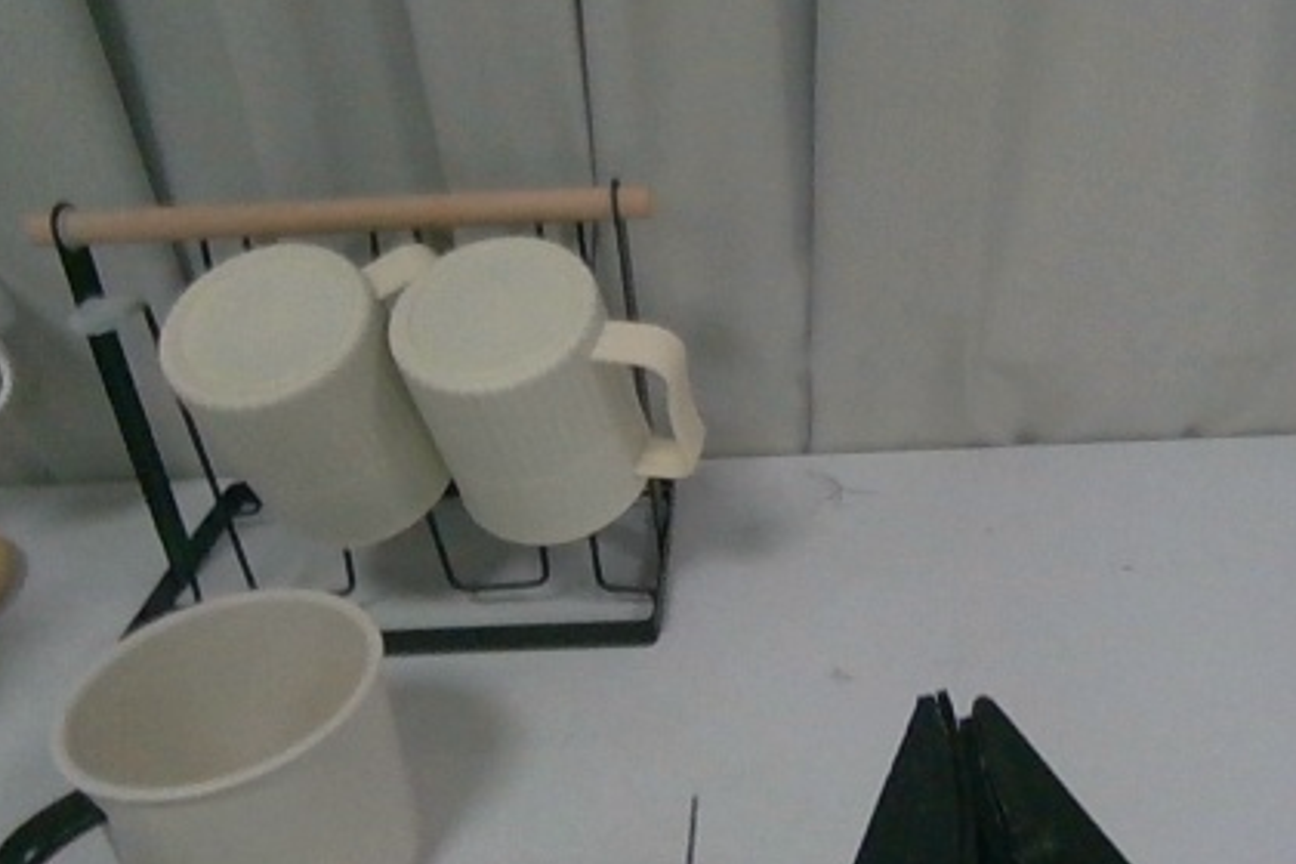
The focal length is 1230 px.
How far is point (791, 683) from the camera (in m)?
0.50
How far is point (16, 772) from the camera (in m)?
0.47
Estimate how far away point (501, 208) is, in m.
0.48
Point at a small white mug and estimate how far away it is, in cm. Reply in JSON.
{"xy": [513, 359], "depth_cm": 42.3}
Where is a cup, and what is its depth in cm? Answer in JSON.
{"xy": [260, 782], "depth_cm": 34.3}
